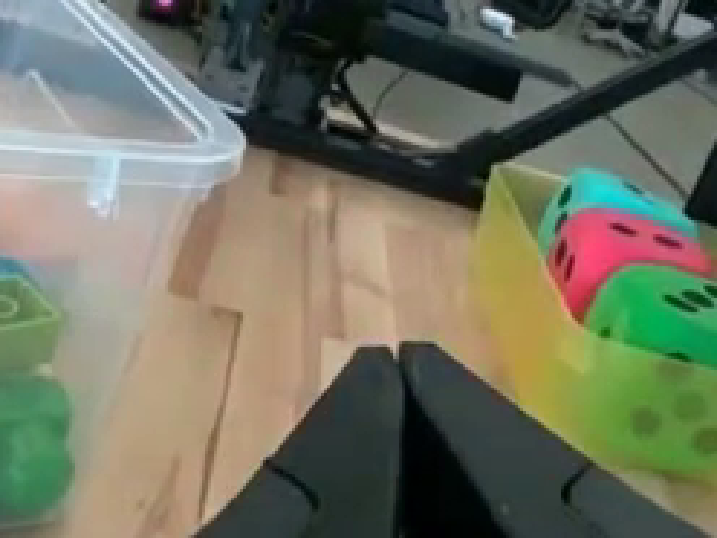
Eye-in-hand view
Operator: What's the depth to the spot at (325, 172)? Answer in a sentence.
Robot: The spot at (325, 172) is at a depth of 744 millimeters.
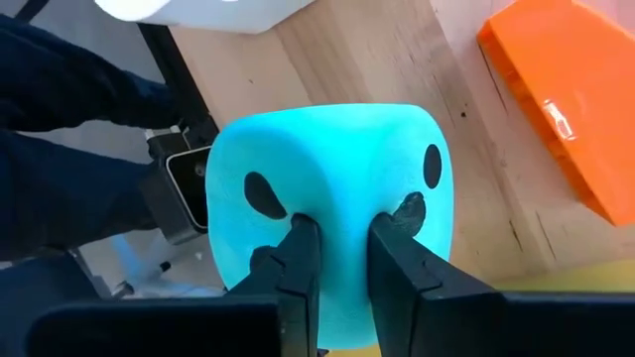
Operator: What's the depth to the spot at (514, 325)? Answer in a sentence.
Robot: The spot at (514, 325) is at a depth of 35 millimeters.
